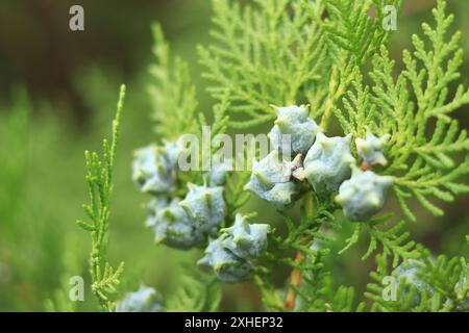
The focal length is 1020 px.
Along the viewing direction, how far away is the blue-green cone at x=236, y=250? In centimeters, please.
From the look of it, the blue-green cone at x=236, y=250 is 26.0 cm from the camera.
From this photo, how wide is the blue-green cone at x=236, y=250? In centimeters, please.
The blue-green cone at x=236, y=250 measures 1.1 cm across.
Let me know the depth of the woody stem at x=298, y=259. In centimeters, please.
The camera sees the woody stem at x=298, y=259 at a depth of 27.1 cm.
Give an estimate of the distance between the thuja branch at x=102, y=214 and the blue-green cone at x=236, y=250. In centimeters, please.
The thuja branch at x=102, y=214 and the blue-green cone at x=236, y=250 are 3.5 cm apart.
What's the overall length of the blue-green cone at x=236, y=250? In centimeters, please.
At its longest, the blue-green cone at x=236, y=250 measures roughly 1.7 cm.
